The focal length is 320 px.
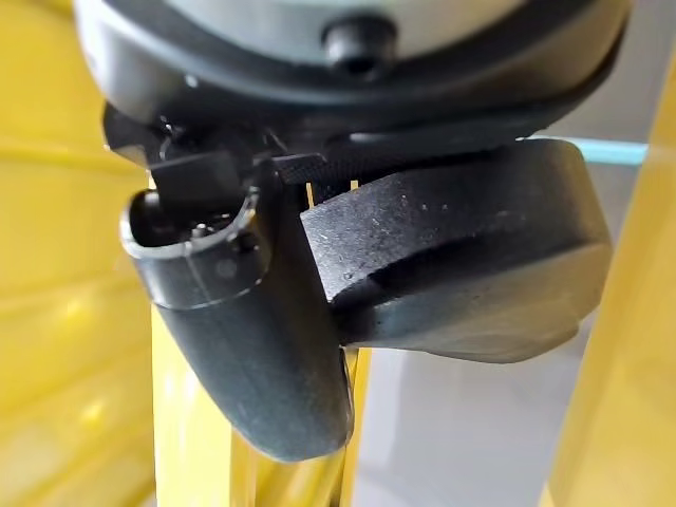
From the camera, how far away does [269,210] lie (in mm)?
65

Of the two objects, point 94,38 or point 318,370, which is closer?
point 94,38

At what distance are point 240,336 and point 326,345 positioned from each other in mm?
23

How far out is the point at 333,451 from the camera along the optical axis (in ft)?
0.30

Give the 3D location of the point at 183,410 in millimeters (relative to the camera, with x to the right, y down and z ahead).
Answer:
(-86, 81, 178)

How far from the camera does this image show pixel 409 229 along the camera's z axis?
0.08 meters

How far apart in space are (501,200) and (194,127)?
0.07m

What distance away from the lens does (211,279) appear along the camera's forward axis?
0.06 metres

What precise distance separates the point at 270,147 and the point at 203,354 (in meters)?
0.05

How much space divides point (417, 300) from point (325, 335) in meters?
0.03

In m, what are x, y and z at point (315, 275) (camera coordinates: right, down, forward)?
(-0.005, 0.003, 0.079)

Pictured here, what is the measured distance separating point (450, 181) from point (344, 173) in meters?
0.03

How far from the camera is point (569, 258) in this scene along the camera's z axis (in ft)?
0.25

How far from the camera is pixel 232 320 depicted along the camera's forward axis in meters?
0.07

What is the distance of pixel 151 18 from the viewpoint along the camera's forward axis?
45mm

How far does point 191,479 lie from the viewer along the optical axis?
20.4cm

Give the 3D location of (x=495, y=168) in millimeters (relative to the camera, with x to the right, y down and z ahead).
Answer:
(38, -23, 77)

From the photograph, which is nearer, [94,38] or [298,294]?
[94,38]

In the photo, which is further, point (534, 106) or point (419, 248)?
point (419, 248)

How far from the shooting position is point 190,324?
2.67 inches

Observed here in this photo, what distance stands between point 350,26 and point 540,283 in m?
0.07
